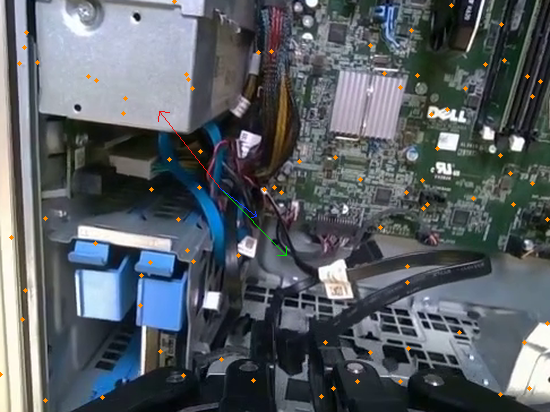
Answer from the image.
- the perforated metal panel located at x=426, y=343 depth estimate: 31.8 centimeters.
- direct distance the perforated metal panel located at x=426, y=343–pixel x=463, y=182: 11.6 centimeters.
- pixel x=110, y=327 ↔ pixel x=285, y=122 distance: 18.8 centimeters.
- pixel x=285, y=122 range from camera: 23.8 centimeters.
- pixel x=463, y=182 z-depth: 31.8 centimeters.
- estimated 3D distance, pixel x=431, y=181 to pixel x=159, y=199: 19.0 centimeters.
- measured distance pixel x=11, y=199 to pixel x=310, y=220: 20.6 centimeters.
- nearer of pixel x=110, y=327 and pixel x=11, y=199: Pixel x=11, y=199.
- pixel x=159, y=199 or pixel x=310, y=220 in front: Pixel x=159, y=199.
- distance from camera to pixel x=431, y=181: 31.9 centimeters.
